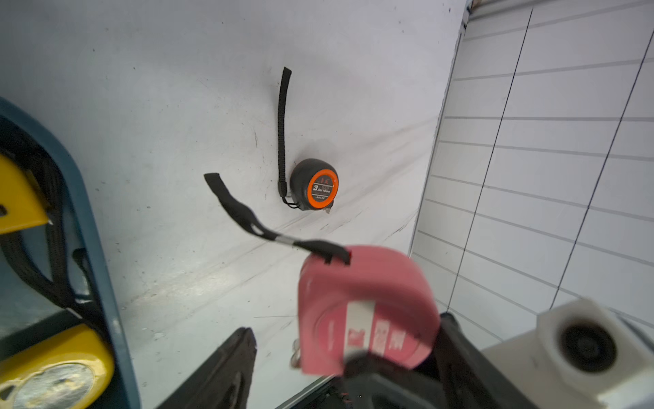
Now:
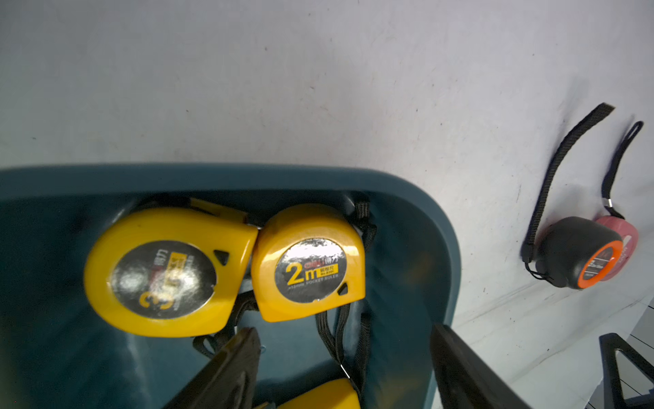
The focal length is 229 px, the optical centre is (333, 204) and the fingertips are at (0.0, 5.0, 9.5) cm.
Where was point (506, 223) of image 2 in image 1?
[253, 164]
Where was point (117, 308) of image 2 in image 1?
out of view
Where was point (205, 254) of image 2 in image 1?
out of view
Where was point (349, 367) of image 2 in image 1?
[84, 312]
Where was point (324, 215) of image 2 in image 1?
out of view
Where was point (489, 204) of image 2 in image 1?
[226, 147]
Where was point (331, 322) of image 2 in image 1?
[45, 267]
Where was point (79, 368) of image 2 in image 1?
out of view
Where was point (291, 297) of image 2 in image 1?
out of view
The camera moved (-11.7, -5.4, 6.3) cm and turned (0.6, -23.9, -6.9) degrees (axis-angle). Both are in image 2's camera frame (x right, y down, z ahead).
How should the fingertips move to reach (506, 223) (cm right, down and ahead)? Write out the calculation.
Match in image 1: (253, 164)
Lens distortion: small
Without the rotation = (253, 164) rotated by (-0.6, 23.9, 6.9) degrees = (356, 165)
Shift in x = 356 − 506 = -150 px
Pixels from centre = 356 − 333 = 23 px
Depth = (focal length × move right − pixels from centre × move ahead) / shift = (229 × (-11.7) − 23 × 6.3) / (-150) = (-2679.3 − 144.9) / (-150) = -2824.2 / (-150) = 18.8 cm
Right of the camera ≈ 14.1 cm
Down from the camera ≈ 1.4 cm
Offset = (right, down, depth) − fingertips = (14.1, 1.4, 18.8) − (0.0, 5.0, 9.5) = (14.1, -3.6, 9.3) cm
Between the fingers? no
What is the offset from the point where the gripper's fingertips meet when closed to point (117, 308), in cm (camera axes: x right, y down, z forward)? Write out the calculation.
Match in image 1: out of view, so can't triangulate
Estimated depth ≈ 8.6 cm
Right of the camera ≈ -8.2 cm
Down from the camera ≈ 3.7 cm
Offset = (right, down, depth) − fingertips = (-8.2, 3.7, 8.6) − (0.0, 5.0, 9.5) = (-8.2, -1.3, -0.9) cm
Between the fingers? no
